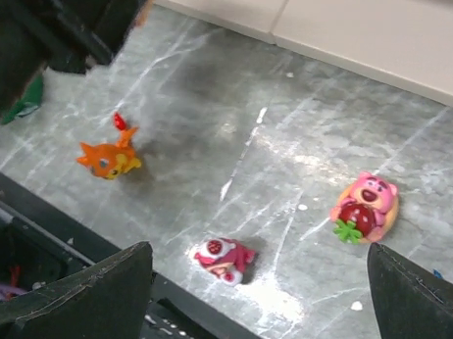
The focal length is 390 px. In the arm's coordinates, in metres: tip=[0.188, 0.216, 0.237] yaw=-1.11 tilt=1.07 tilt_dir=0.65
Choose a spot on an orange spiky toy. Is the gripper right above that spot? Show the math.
Orange spiky toy: at (107, 161)
Spot straight below the gripper: (350, 263)
Offset right in the picture ≈ -0.239 m
Offset up in the picture ≈ 0.106 m
Picture right, in the arm's axes = (cos(yaw), sin(yaw)) = (cos(-1.11), sin(-1.11)) = (0.445, -0.896)
Picture up, in the arm's axes = (-sin(yaw), cos(yaw)) = (0.896, 0.445)
Move = offset right × picture right + offset up × picture up = -0.239 × (0.445, -0.896) + 0.106 × (0.896, 0.445) = (-0.011, 0.261) m
New position = tip + move = (0.188, 0.216) + (-0.011, 0.261) = (0.177, 0.477) m
Length of the move = √((-0.011)² + 0.261²) = 0.261 m
Lined up (within 0.02 m)? 0.261 ≥ 0.02, so no
